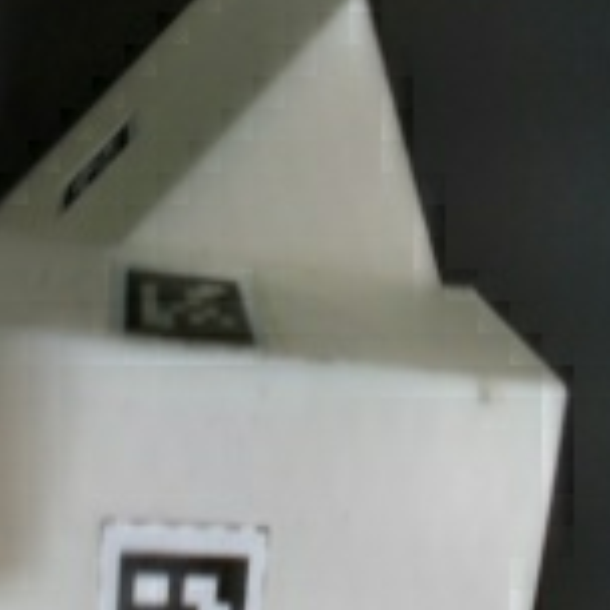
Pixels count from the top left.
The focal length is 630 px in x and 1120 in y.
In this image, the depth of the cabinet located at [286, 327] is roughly 4.0 in.
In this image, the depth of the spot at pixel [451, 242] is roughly 11.2 in.
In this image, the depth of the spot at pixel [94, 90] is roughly 9.2 in.
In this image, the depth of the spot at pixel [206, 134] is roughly 4.9 in.
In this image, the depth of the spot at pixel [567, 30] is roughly 11.0 in.
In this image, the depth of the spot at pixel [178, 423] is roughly 3.6 in.
